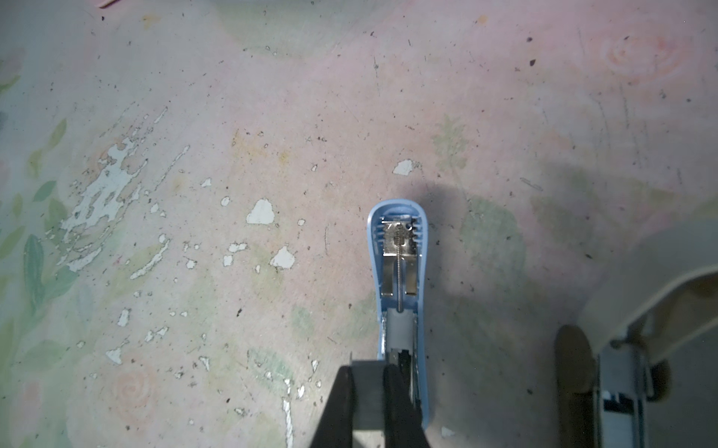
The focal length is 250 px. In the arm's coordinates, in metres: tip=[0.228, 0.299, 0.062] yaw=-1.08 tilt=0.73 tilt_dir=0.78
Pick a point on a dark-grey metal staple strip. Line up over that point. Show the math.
Dark-grey metal staple strip: at (367, 400)
Going straight down, the gripper lands at: (362, 378)
Offset right in the picture ≈ 0.004 m
Offset up in the picture ≈ -0.005 m
Picture right, in the arm's axes = (cos(yaw), sin(yaw)) = (cos(-1.08), sin(-1.08)) = (0.471, -0.882)
Picture up, in the arm's axes = (-sin(yaw), cos(yaw)) = (0.882, 0.471)
Move = offset right × picture right + offset up × picture up = 0.004 × (0.471, -0.882) + (-0.005) × (0.882, 0.471) = (-0.003, -0.006) m
Target = tip + move = (0.228, 0.299) + (-0.003, -0.006) = (0.225, 0.293) m
Length of the move = √((-0.003)² + (-0.006)²) = 0.007 m
Already lined up (within 0.02 m)? 0.007 < 0.02, so yes
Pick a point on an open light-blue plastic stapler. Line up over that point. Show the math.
Open light-blue plastic stapler: at (400, 271)
Going straight down, the gripper lands at: (362, 378)
Offset right in the picture ≈ 0.013 m
Offset up in the picture ≈ 0.039 m
Picture right, in the arm's axes = (cos(yaw), sin(yaw)) = (cos(-1.08), sin(-1.08)) = (0.471, -0.882)
Picture up, in the arm's axes = (-sin(yaw), cos(yaw)) = (0.882, 0.471)
Move = offset right × picture right + offset up × picture up = 0.013 × (0.471, -0.882) + 0.039 × (0.882, 0.471) = (0.041, 0.007) m
Target = tip + move = (0.228, 0.299) + (0.041, 0.007) = (0.269, 0.306) m
Length of the move = √(0.041² + 0.007²) = 0.042 m
Already lined up (within 0.02 m)? 0.042 ≥ 0.02, so no
